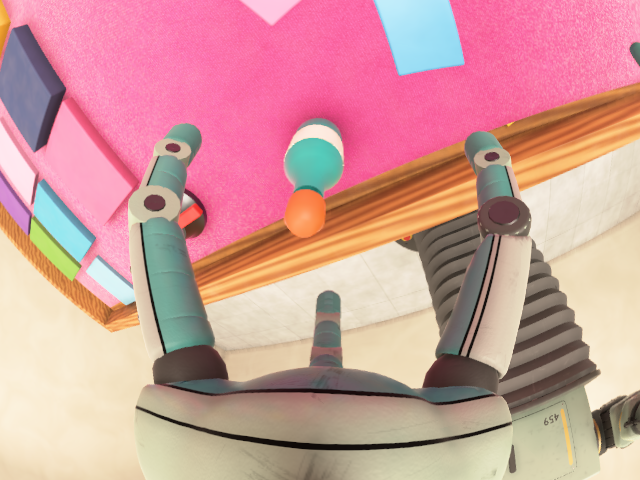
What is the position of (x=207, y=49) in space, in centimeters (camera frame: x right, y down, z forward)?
(-13.6, -23.1, 23.0)

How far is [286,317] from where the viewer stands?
2065 mm

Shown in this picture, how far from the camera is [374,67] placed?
24.4 cm

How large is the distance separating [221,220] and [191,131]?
1.087 feet

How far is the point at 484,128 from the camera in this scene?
0.28 metres

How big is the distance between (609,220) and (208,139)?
266.3cm

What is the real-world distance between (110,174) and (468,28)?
1.841 feet

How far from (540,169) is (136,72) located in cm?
56.7

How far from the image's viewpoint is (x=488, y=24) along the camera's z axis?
0.18m

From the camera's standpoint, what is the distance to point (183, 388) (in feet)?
0.13

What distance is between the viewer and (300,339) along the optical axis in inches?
92.22

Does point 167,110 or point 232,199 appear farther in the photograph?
point 232,199

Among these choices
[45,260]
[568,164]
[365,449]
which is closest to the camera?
[365,449]

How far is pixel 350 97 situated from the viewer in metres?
0.27

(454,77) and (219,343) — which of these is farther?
(219,343)

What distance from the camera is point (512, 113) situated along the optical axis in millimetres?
252

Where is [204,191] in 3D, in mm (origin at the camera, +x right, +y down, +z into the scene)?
(-183, -77, 374)

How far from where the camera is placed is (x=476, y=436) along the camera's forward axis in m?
0.03

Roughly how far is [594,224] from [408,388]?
2.43 meters

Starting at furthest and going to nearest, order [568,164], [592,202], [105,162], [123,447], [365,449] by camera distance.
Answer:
[123,447] > [592,202] > [105,162] > [568,164] > [365,449]

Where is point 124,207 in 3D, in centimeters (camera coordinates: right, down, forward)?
(-38.5, -6.4, 40.1)

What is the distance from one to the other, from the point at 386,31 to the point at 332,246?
28.8 centimetres

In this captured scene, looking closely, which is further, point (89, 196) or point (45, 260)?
point (45, 260)
